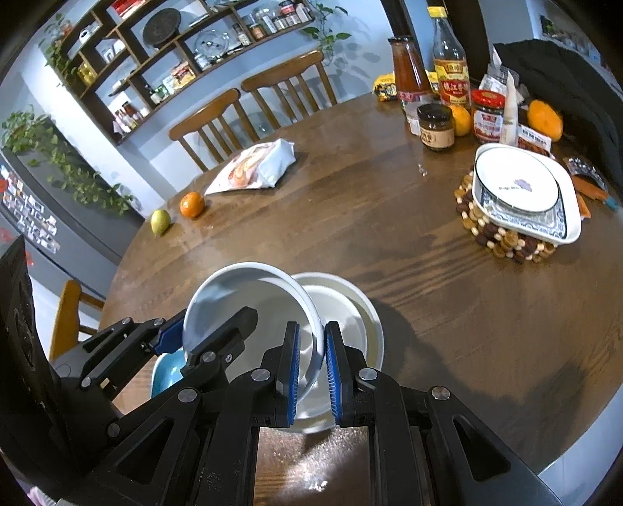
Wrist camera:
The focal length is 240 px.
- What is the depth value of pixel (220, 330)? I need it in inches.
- 4.6 in.
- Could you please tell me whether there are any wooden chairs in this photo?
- Yes, there are wooden chairs around the table.
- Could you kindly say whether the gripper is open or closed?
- The gripper appears slightly open, with a narrow gap between its two jaws.
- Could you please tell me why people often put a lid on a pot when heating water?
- A lid traps heat and steam, so the water boils faster and uses less energy.
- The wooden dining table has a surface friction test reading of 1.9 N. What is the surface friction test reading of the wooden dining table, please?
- It is 1.9 N.
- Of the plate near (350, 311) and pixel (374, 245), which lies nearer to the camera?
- The plate near (350, 311).
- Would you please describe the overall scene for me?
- A black gripper reaches over a brown wooden dining table holding white dishes, some fruit, a crumpled packet and a group of jars and bottles. Wooden chairs stand around the table, and behind it are shelves filled with kitchen items. Trailing green plants hang near a grey surface on the left.
